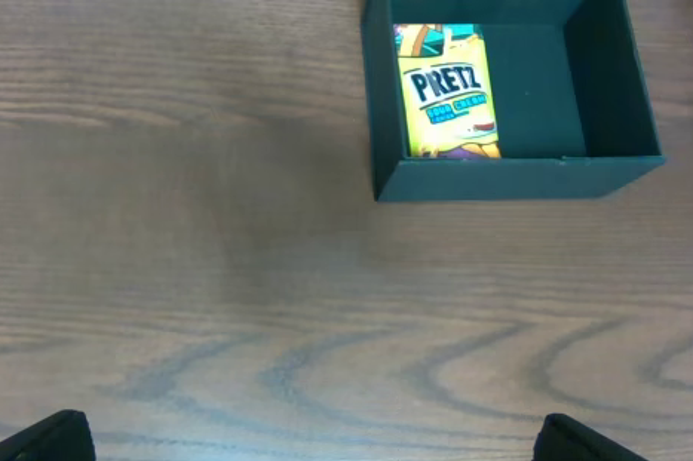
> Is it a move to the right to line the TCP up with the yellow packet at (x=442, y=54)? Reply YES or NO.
YES.
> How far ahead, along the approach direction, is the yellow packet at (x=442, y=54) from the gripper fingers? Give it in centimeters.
Around 37.2 centimeters.
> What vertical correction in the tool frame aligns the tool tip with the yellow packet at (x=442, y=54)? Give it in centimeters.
Up by 5.6 centimeters.
